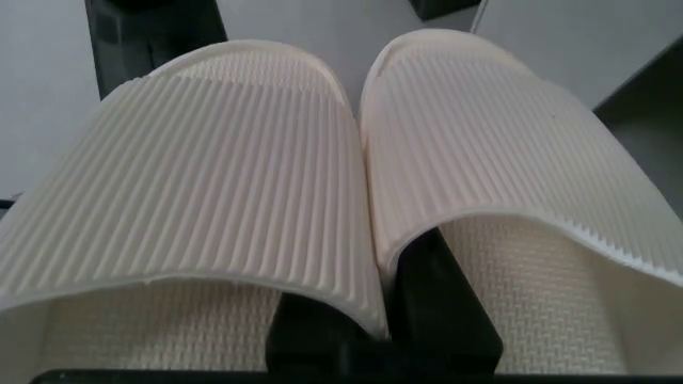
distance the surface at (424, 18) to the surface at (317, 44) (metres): 0.273
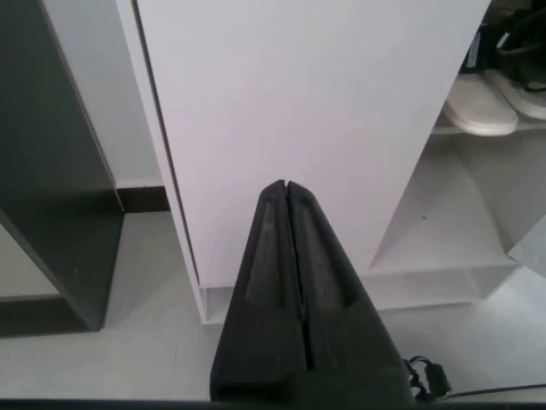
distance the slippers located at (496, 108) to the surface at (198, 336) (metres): 0.490
